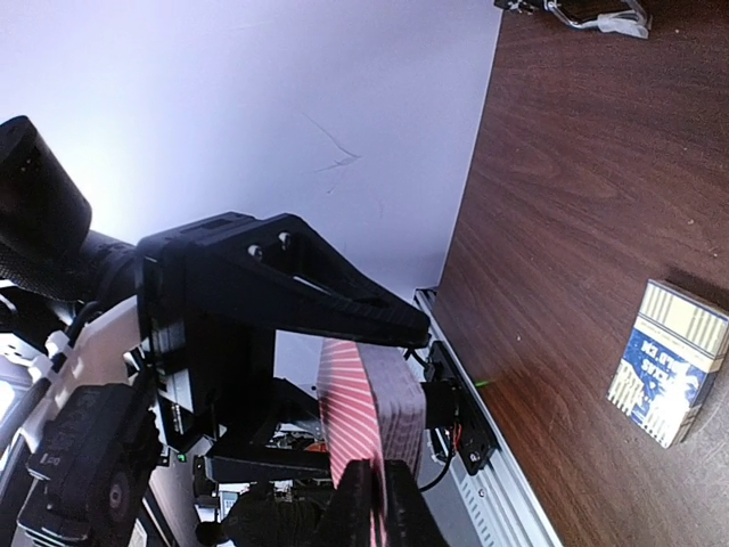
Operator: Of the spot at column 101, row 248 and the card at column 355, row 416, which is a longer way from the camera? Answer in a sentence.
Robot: That's the spot at column 101, row 248.
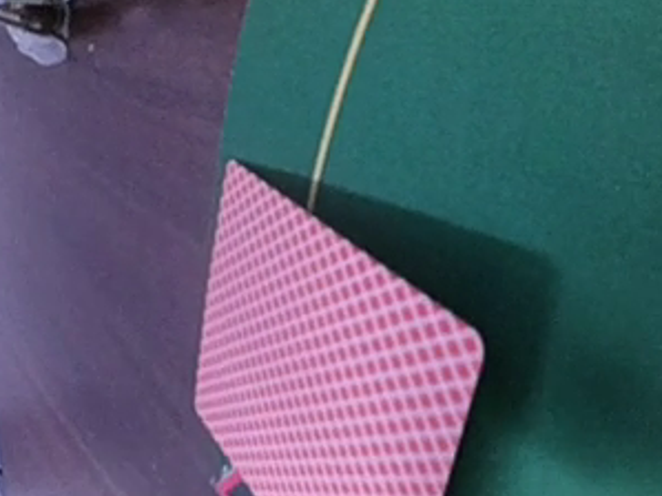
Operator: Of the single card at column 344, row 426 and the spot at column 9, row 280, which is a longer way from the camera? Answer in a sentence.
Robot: That's the spot at column 9, row 280.
